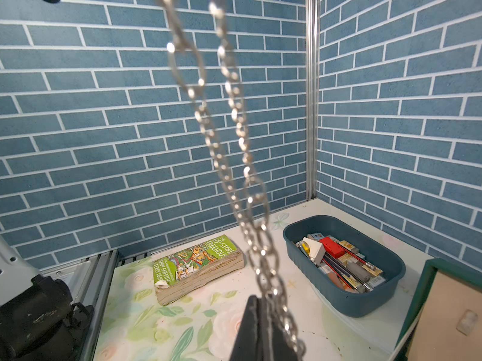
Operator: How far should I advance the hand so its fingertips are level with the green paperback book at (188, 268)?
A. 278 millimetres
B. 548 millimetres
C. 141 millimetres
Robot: A
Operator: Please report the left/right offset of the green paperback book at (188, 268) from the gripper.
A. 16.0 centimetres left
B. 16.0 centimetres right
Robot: A
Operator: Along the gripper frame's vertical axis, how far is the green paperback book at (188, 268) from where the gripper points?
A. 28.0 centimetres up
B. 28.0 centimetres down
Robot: B
